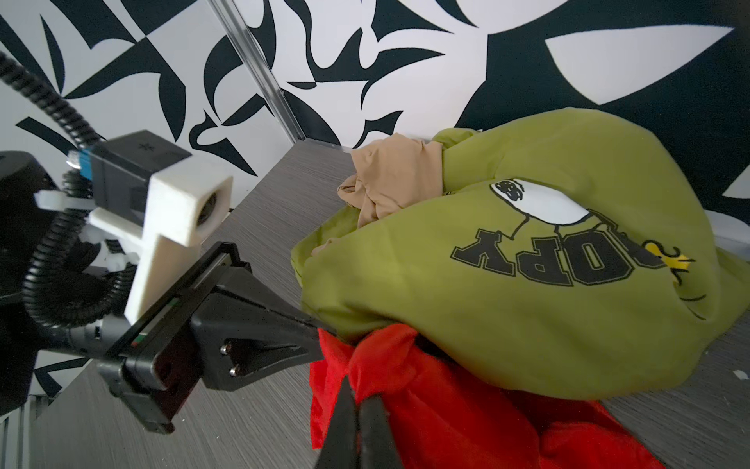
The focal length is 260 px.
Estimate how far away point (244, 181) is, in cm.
66.2
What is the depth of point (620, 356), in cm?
16.4
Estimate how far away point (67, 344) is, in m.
0.154
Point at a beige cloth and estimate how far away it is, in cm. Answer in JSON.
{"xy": [397, 178], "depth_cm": 34.9}
